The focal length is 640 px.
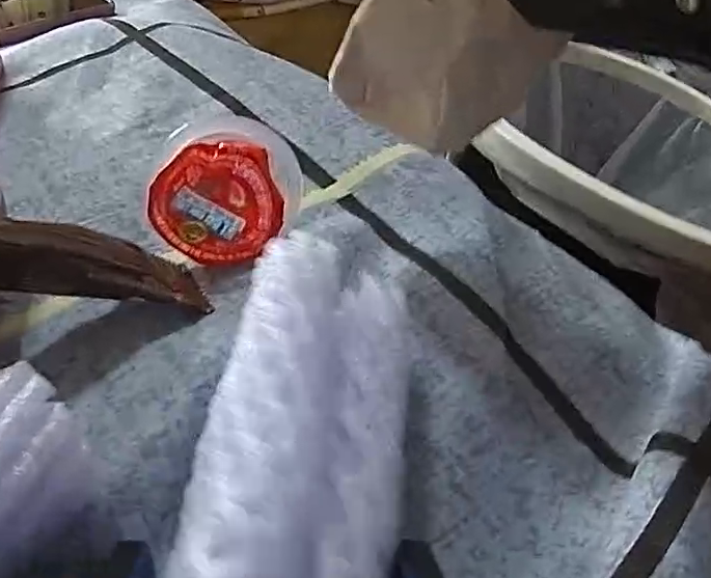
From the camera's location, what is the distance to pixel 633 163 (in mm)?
451

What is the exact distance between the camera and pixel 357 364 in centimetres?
12.9

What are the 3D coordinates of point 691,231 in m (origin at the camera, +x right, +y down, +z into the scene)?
(0.144, -0.029, 0.248)

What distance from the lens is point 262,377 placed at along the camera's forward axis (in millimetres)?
117

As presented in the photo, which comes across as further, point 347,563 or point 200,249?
point 200,249

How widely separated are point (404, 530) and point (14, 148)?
208 mm

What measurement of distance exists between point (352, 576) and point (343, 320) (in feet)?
0.190

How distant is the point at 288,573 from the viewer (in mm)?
89

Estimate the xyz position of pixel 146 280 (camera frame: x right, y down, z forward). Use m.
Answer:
(-0.055, -0.003, 0.164)

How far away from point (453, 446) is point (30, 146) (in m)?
0.197

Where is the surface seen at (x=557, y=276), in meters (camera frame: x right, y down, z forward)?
(0.068, -0.006, 0.210)

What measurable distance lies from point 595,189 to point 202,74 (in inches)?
7.05

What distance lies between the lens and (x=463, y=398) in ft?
0.524

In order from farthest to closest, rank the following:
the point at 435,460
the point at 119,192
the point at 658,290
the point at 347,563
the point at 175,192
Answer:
the point at 658,290 > the point at 119,192 > the point at 175,192 > the point at 435,460 > the point at 347,563

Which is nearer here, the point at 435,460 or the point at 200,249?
the point at 435,460

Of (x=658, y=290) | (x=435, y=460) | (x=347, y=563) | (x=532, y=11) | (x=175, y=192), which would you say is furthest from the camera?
(x=658, y=290)

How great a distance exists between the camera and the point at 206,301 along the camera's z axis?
175mm

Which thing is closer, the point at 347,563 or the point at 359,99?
the point at 347,563

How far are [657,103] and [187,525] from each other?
451 millimetres

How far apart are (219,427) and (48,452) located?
33 mm

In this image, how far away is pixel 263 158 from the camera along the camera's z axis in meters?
0.187

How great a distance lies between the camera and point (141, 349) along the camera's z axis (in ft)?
0.522

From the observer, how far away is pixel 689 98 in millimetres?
408
